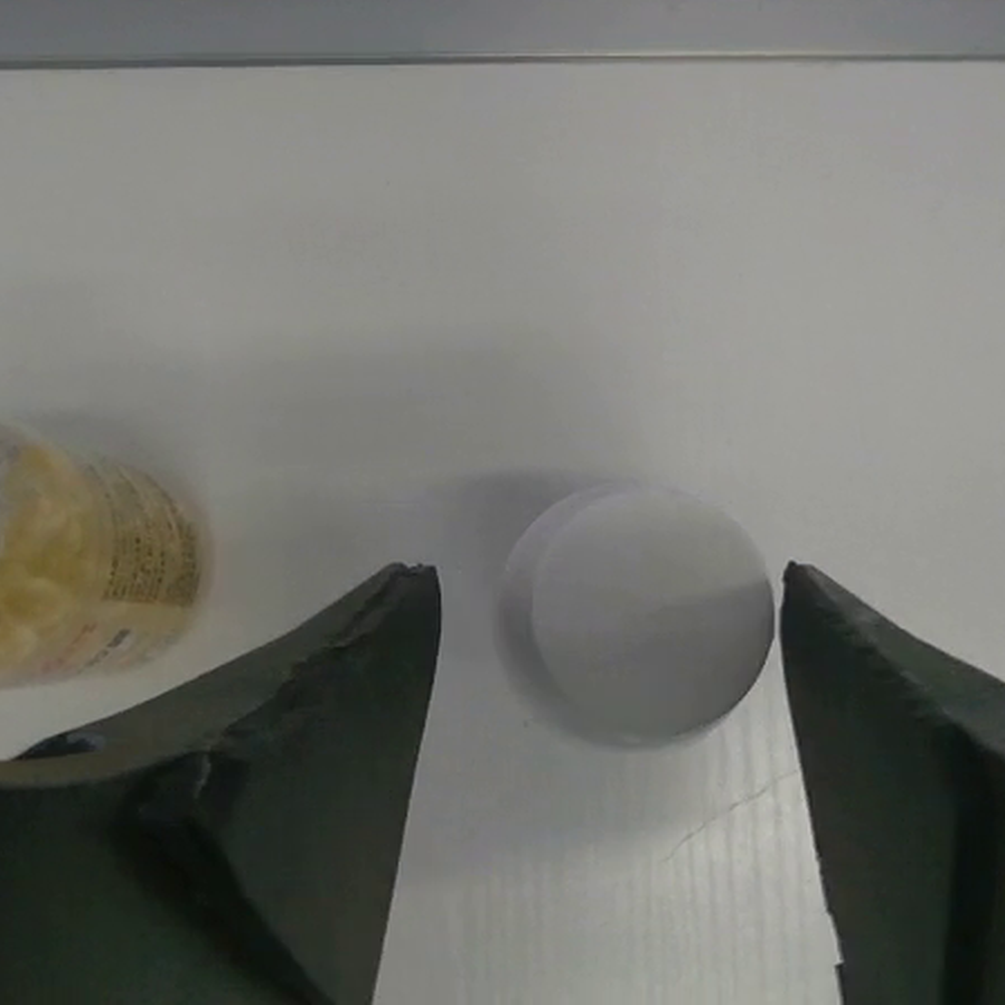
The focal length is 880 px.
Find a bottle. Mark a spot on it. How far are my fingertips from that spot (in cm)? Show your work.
Where the fingertips would meet: at (605, 583), depth ≈ 14.9 cm
Bottle: at (45, 562), depth ≈ 14.8 cm
Forward = object depth - fingertip depth = 14.8 - 14.9 = -0.1 cm
Right of the fingertips ≈ -9.5 cm
Down from the fingertips ≈ -0.3 cm
Distance = √(forward² + right² + down²) = √((-0.1)² + (-9.5)² + (-0.3)²) = 9.5 cm
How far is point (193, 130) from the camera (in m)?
0.23
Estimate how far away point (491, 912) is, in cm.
20.5
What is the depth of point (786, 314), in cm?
23.7
